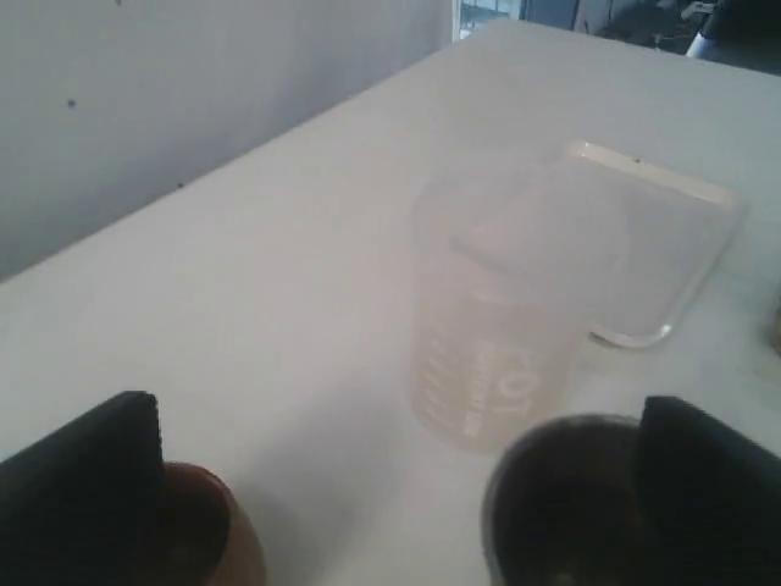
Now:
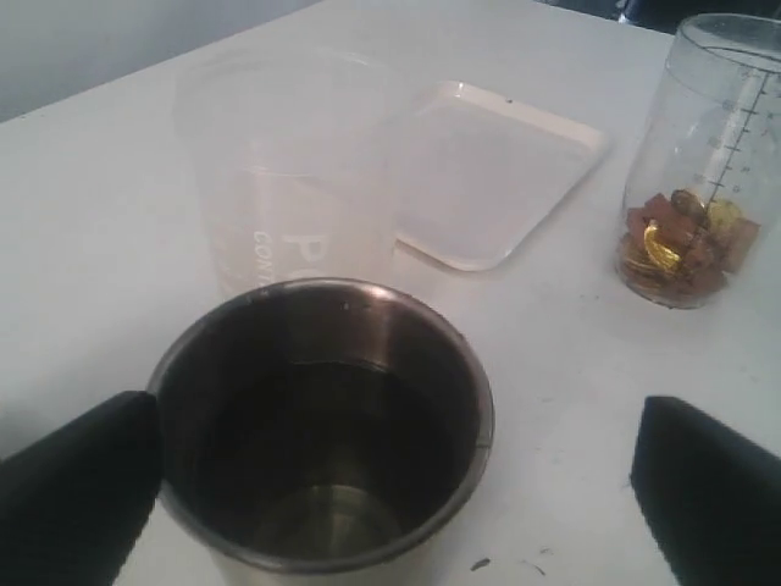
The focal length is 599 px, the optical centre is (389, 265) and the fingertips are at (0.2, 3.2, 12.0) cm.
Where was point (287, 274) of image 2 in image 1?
[501, 378]
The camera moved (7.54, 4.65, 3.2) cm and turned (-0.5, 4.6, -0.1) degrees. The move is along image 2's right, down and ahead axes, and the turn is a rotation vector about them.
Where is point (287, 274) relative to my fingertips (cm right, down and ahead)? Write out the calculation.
Same point in image 1: (501, 378)
Lens distortion: small
With the camera's turn undone = (501, 378) rotated by (0.5, -4.6, 0.1) degrees = (452, 371)
Shift in x = 452 − 287 = 165 px
Pixels from centre = 452 − 389 = 63 px
Depth = (focal length × move right − pixels from centre × move ahead) / shift = (599 × 7.54 − 63 × 3.2) / 165 = (4516.46 − 201.6) / 165 = 4314.86 / 165 = 26.2 cm
Right of the camera = (x − centre x) × depth / focal length = (287 − 389) × 26.2 / 599 = -4.5 cm
Down from the camera = (y − centre y) × depth / focal length = (274 − 265) × 26.2 / 599 = 0.4 cm
From the fingertips = (right, down, depth) − fingertips = (-4.5, 0.4, 26.2) − (0.2, 3.2, 12.0) = (-4.7, -2.8, 14.2) cm
Between the fingers? no
